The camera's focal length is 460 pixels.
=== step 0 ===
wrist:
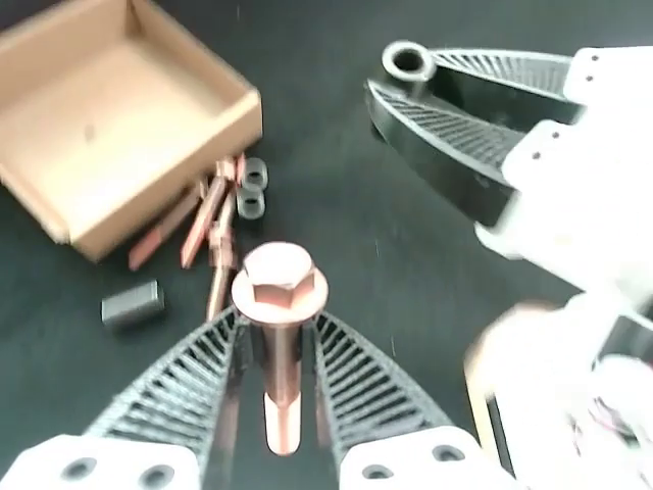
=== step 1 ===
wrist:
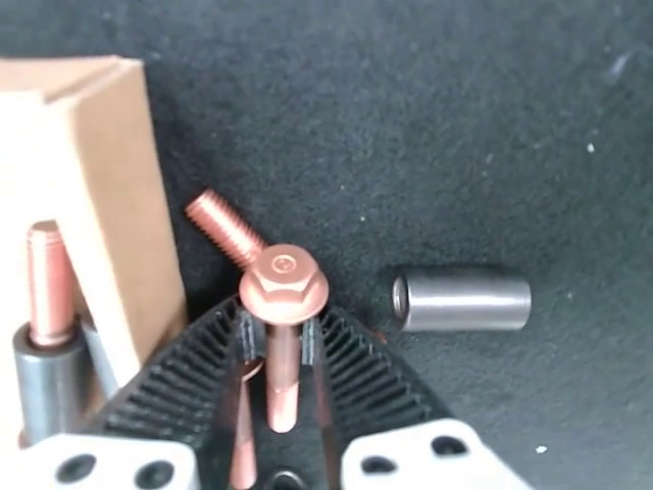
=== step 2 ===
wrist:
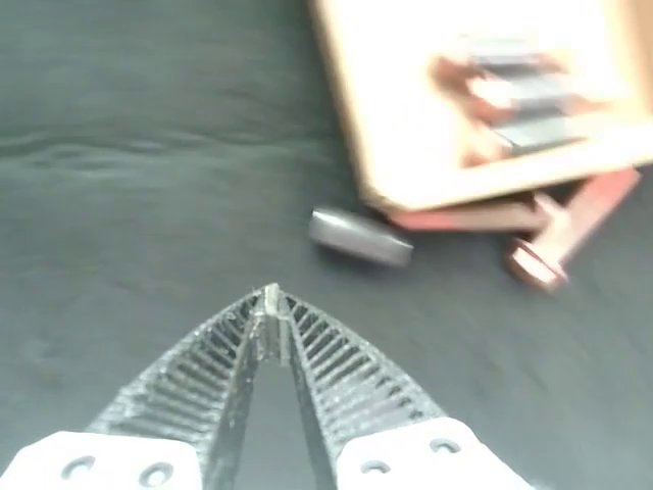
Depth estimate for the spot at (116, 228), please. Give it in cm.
18.1 cm
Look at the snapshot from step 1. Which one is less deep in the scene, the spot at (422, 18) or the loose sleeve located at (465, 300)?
the spot at (422, 18)
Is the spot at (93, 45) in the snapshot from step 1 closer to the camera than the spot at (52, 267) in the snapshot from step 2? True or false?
true
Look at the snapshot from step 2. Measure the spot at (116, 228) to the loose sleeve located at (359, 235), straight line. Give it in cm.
9.6 cm
